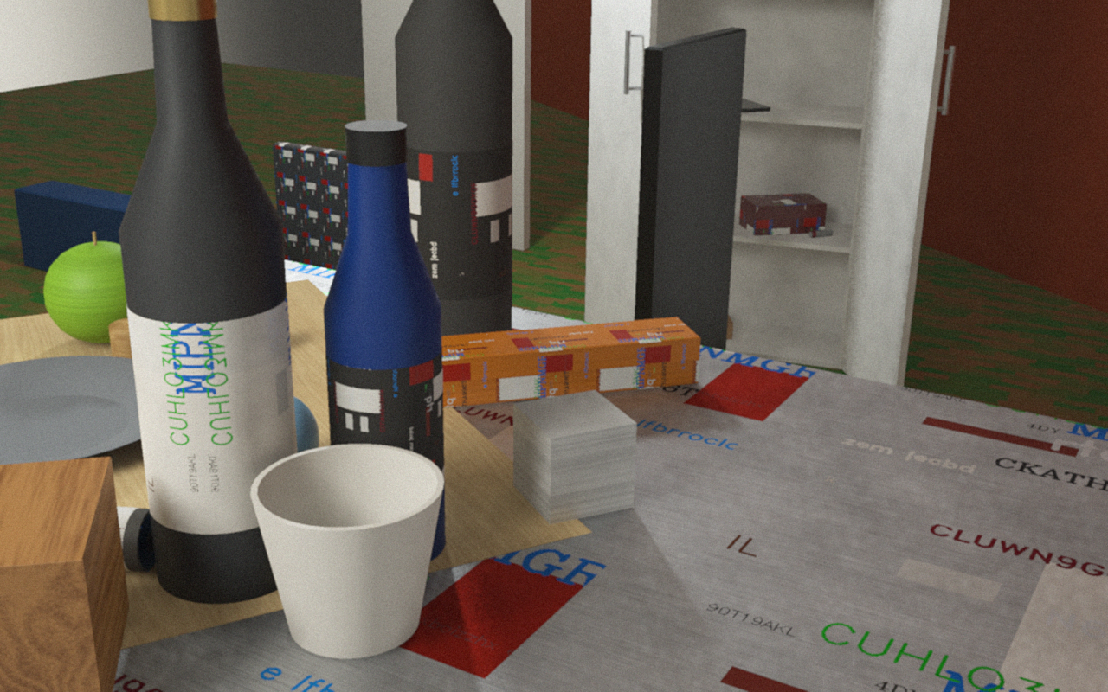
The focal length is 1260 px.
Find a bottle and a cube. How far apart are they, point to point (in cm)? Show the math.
Bottle: pixel (205, 323), depth ≈ 58.3 cm
Cube: pixel (574, 456), depth ≈ 70.9 cm
Difference across the image ≈ 18.7 cm
Depth difference = 70.9 - 58.3 = 12.6 cm
Straight-line distance = sqrt(difference across the image^2 + depth difference^2) = sqrt(18.7^2 + 12.6^2) = 22.5 cm
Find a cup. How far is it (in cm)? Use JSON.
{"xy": [350, 567], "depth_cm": 56.4}
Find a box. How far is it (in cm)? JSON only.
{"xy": [568, 361], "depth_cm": 88.4}
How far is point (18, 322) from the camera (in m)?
1.025
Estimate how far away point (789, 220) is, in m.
2.633
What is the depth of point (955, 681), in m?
0.583
